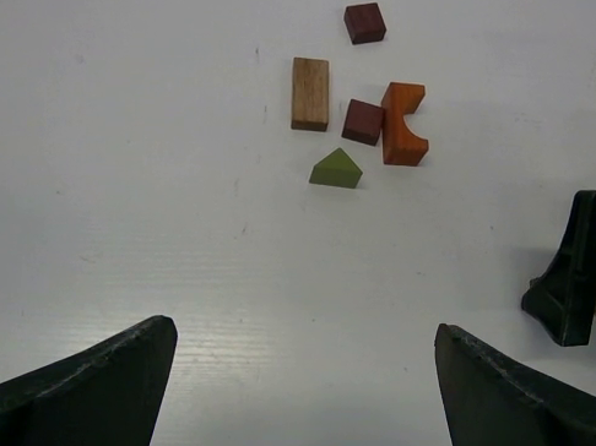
Checking: how far is the orange arch near column 400, row 125 from the green triangle near column 336, row 168 (m)? Number only.
Answer:
0.066
What's the actual width across the green triangle near column 336, row 168 (m)? Number only.
Answer:
0.035
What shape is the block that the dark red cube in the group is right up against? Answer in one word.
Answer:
Arch
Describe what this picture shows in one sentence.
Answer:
A few small colored wooden blocks sit on a pale, scuffed surface, with black gripper fingers at the bottom edge and a black object at the right edge.
